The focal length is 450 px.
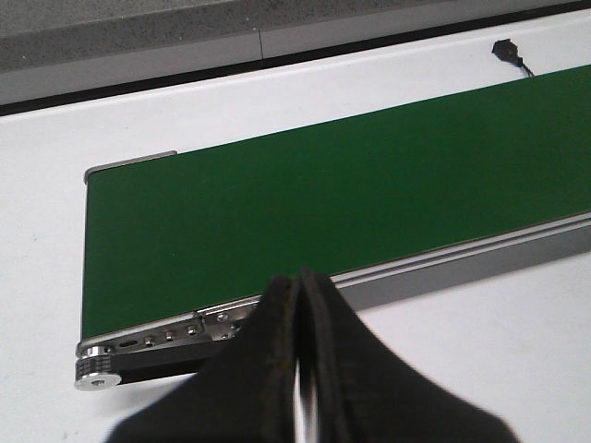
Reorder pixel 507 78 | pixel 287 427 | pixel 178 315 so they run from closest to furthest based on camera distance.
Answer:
pixel 287 427, pixel 178 315, pixel 507 78

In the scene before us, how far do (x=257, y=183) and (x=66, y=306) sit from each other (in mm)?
195

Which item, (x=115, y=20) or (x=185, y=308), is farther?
(x=115, y=20)

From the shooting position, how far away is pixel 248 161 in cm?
38.3

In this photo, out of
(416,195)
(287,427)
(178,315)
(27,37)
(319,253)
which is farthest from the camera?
(27,37)

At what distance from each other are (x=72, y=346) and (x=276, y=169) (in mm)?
218

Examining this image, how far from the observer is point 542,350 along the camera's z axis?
342 millimetres

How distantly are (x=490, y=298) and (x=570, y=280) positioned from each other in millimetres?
70

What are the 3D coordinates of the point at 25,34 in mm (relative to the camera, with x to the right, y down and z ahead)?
(-278, -171, 468)

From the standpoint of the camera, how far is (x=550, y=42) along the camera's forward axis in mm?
563

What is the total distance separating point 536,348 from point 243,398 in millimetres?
348

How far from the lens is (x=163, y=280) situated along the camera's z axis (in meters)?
0.321

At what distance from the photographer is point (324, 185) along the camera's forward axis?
1.194 feet

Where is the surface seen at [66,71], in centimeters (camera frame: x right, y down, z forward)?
(-26.0, -14.7, 51.7)

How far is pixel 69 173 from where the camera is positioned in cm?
47.8

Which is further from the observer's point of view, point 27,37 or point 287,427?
point 27,37

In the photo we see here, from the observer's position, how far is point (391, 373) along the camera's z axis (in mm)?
70

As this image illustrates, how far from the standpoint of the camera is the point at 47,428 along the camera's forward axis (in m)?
0.331

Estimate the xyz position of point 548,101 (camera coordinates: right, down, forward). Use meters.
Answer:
(0.222, -0.088, 0.403)

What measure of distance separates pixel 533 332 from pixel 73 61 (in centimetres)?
52.4

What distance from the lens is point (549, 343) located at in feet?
1.132

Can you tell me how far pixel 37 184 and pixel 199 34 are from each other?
0.770ft

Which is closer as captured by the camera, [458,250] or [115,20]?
[458,250]
